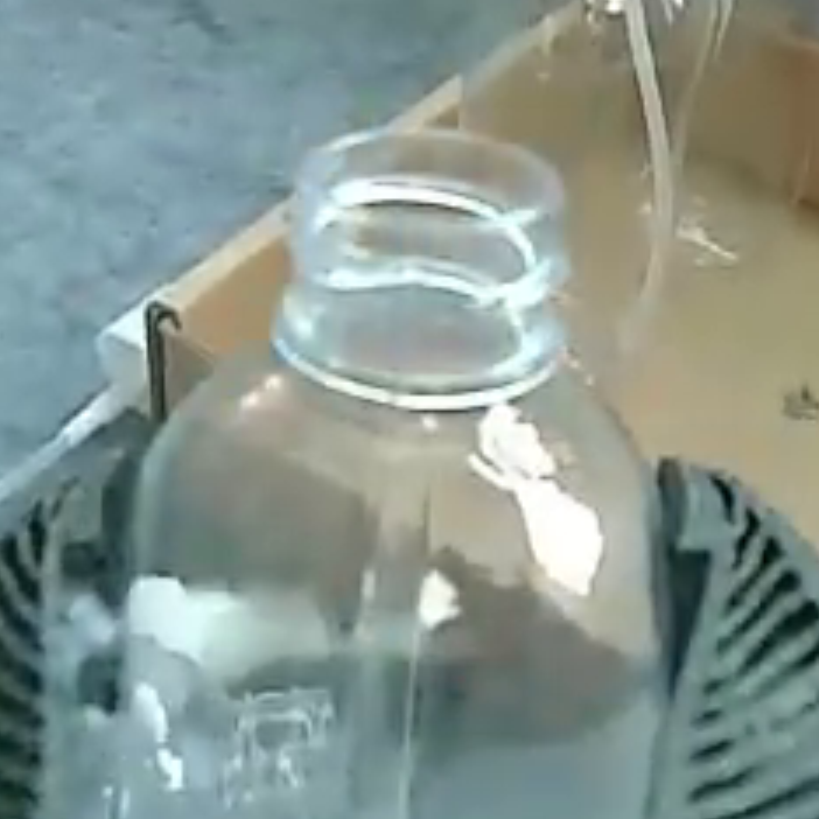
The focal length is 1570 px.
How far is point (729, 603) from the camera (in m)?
0.10
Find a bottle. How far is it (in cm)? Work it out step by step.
Pixel: (390, 715)
Endpoints: (135, 570), (654, 615)
Size in pixels = sqrt((654 - 135)^2 + (615 - 570)^2) = 521 px
Physical size: about 3.7 cm
Depth = focal length * physical size / size in pixels = 1570 * 3.7 / 521 = 11.1 cm
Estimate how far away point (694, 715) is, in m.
0.10
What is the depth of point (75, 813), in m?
0.09
